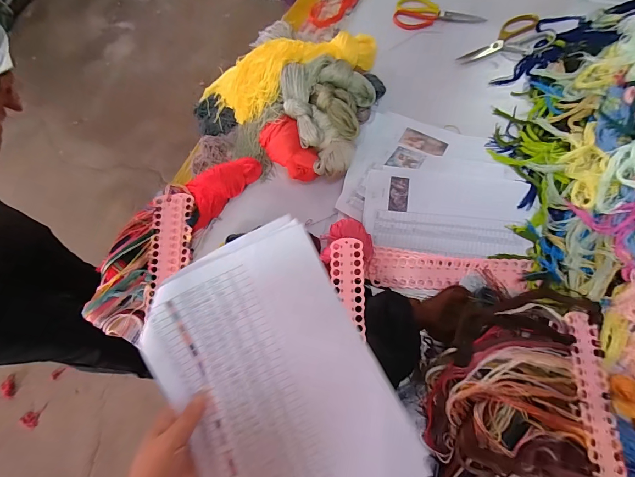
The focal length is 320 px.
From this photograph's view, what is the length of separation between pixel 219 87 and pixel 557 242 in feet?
2.435

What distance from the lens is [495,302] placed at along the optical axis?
1.784 ft

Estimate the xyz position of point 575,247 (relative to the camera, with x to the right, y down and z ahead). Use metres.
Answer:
(0.444, 0.016, 0.557)

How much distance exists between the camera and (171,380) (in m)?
0.342

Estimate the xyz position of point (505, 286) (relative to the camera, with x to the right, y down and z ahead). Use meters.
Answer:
(0.326, 0.082, 0.562)

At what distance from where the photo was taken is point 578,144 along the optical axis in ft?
1.991

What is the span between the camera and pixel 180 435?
0.328 m

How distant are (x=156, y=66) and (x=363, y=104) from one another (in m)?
1.469

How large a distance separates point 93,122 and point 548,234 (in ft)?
6.281

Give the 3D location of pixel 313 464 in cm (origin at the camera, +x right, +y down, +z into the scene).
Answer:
(-0.4, 22.8, 32.7)

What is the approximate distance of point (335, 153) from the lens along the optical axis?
637 millimetres

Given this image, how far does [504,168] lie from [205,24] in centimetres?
193.9

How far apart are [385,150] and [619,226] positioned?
0.428 m

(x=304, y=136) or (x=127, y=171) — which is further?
(x=127, y=171)

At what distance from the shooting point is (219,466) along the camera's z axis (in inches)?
12.96

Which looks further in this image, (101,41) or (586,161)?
(101,41)

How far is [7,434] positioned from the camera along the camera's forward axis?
1167 millimetres

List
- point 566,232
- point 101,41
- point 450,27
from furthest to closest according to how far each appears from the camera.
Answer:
point 101,41 > point 450,27 > point 566,232

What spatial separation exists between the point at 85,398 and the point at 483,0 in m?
1.727

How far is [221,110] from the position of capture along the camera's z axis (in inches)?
28.05

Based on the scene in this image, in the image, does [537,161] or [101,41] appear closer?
[537,161]

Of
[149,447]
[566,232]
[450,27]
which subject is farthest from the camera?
[450,27]

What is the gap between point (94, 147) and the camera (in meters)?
1.640
